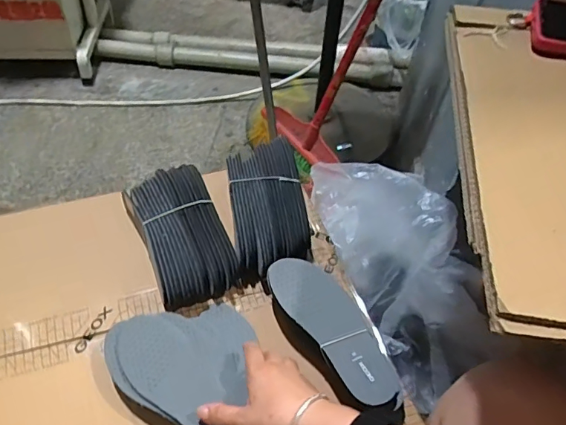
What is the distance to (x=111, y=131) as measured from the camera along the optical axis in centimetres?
133.2

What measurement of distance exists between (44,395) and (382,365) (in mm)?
376

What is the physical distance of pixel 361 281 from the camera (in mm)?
853

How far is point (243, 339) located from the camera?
1.707 feet

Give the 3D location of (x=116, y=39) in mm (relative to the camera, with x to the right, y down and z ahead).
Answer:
(-583, -593, 1594)

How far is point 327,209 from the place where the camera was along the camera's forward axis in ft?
3.094

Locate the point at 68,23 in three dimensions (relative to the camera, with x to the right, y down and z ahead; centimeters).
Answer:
(-66.6, -57.7, 140.6)

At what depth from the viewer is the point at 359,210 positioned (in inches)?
36.22

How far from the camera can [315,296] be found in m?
0.523

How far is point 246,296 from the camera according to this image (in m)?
0.574

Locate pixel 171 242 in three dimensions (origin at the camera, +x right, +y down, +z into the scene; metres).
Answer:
(-0.137, 0.038, 0.536)

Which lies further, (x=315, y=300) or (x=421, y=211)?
(x=421, y=211)

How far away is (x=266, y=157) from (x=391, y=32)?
3.643 ft

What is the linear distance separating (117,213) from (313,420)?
425 millimetres

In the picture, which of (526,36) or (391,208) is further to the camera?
(391,208)

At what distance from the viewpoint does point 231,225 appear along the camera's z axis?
0.576m

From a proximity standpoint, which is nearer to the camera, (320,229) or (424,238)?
(320,229)

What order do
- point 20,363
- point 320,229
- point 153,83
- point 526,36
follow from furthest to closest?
1. point 153,83
2. point 320,229
3. point 526,36
4. point 20,363

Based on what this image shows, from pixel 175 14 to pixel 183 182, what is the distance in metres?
1.435

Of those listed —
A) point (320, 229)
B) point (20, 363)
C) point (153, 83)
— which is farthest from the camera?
point (153, 83)

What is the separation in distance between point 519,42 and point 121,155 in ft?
3.357

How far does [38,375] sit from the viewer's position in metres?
0.478

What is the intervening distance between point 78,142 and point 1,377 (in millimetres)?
949
